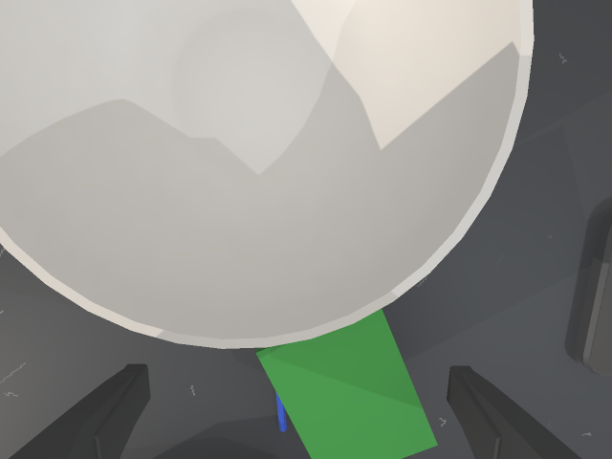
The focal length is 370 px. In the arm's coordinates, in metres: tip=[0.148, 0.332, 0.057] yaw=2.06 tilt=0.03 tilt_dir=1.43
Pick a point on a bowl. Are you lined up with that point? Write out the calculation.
Bowl: pixel (251, 154)
Where the gripper would land: (298, 328)
Offset right in the picture ≈ -0.019 m
Offset up in the picture ≈ 0.075 m
Picture right, in the arm's axes = (cos(yaw), sin(yaw)) = (cos(2.06), sin(2.06)) = (-0.470, 0.883)
Picture up, in the arm's axes = (-sin(yaw), cos(yaw)) = (-0.883, -0.470)
Move = offset right × picture right + offset up × picture up = -0.019 × (-0.470, 0.883) + 0.075 × (-0.883, -0.470) = (-0.057, -0.052) m
Goal = tip + move = (0.148, 0.332) + (-0.057, -0.052) = (0.091, 0.280) m
Length of the move = √((-0.057)² + (-0.052)²) = 0.077 m
Lined up (within 0.02 m)? 0.077 ≥ 0.02, so no
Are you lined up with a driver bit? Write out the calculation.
Driver bit: pixel (281, 414)
Where the gripper would land: (298, 328)
Offset right in the picture ≈ -0.007 m
Offset up in the picture ≈ -0.041 m
Picture right, in the arm's axes = (cos(yaw), sin(yaw)) = (cos(2.06), sin(2.06)) = (-0.470, 0.883)
Picture up, in the arm's axes = (-sin(yaw), cos(yaw)) = (-0.883, -0.470)
Move = offset right × picture right + offset up × picture up = -0.007 × (-0.470, 0.883) + (-0.041) × (-0.883, -0.470) = (0.039, 0.013) m
Goal = tip + move = (0.148, 0.332) + (0.039, 0.013) = (0.187, 0.345) m
Length of the move = √(0.039² + 0.013²) = 0.041 m
Lined up (within 0.02 m)? 0.041 ≥ 0.02, so no
